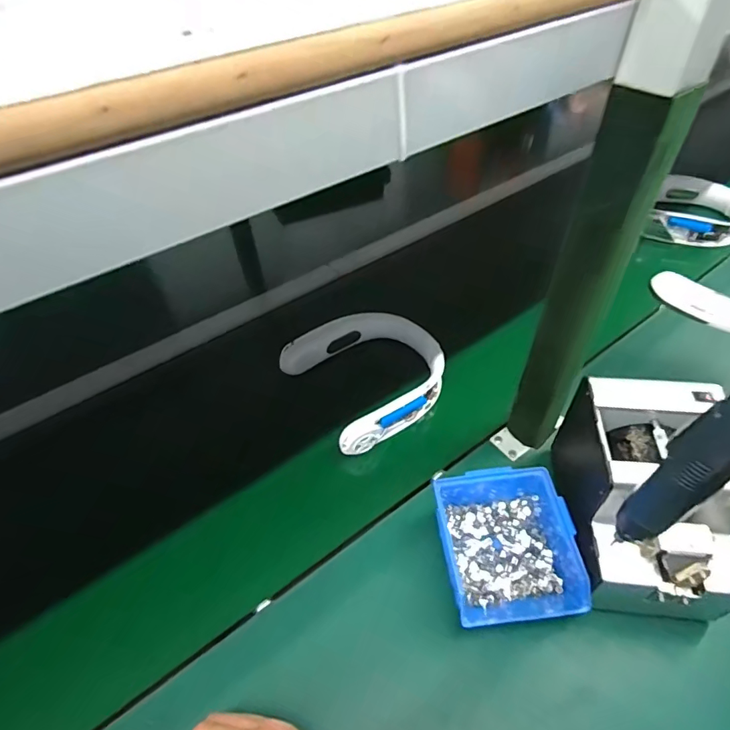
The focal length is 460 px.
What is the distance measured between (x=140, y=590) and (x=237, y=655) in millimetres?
124

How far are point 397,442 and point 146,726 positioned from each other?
38.9cm

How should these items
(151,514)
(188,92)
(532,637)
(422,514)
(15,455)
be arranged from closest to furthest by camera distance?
(188,92) < (532,637) < (422,514) < (15,455) < (151,514)

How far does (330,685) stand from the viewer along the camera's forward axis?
42.9 centimetres

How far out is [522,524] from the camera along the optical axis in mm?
506

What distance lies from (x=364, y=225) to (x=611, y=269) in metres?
1.049

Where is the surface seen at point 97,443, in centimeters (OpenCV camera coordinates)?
(-45.0, 13.2, 78.4)

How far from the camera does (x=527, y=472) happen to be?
488 mm

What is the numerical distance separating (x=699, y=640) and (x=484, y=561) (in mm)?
208

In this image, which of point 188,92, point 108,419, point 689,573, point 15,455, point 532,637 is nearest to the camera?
point 188,92

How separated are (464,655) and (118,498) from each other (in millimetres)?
691

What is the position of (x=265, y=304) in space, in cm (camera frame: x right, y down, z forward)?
(-18.1, -10.9, 84.8)

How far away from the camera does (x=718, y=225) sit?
851 mm

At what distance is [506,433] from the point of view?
0.594 metres

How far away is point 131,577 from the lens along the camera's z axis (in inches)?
19.22

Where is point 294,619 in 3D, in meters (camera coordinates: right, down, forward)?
(-0.070, 0.257, 0.465)

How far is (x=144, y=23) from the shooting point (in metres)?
0.520

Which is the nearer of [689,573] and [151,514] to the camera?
[689,573]

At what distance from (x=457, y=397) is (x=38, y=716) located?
56.1cm

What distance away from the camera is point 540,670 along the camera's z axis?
42.0 cm

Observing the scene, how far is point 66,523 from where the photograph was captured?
2.649 feet

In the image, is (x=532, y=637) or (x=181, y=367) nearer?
(x=532, y=637)

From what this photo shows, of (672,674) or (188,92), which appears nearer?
(188,92)
